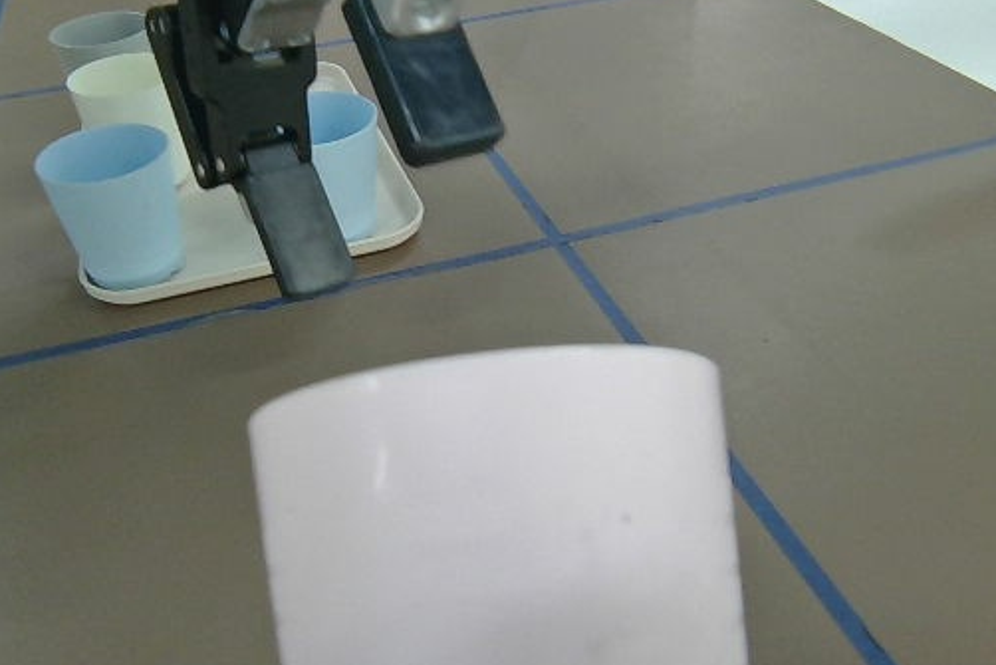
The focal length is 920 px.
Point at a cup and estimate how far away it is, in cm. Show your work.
Position in the image: (108, 173)
Edge pixels: (96, 127), (123, 288)
Size in the image = sqrt((123 - 96)^2 + (288 - 127)^2) = 163 px
Physical size ≈ 9.3 cm
Depth = focal length * physical size / size in the image = 920 * 9.3 / 163 = 52.5 cm
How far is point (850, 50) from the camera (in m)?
0.731
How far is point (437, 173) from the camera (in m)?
0.611
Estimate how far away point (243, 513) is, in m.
0.404
